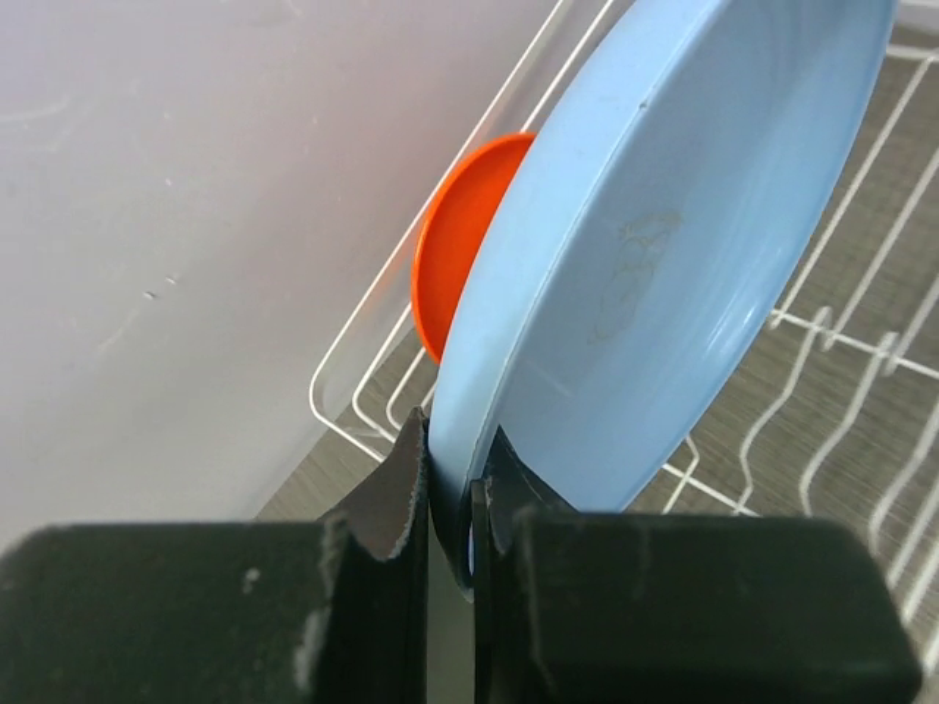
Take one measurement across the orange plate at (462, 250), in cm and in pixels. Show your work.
Real size ≈ 10.7 cm
Edge pixels: (415, 328), (494, 140)
Apparent size = √((494 − 415)² + (328 − 140)²) = 204 px
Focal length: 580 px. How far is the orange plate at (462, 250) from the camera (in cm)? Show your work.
Distance = focal length × real size / apparent size = 580 × 10.7 / 204 = 30.4 cm
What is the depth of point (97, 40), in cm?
23.2
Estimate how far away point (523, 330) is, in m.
0.090
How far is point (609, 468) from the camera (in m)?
0.226
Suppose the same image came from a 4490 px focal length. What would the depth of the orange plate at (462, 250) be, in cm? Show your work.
Distance = focal length × real size / apparent size = 4490 × 10.7 / 204 = 235.5 cm
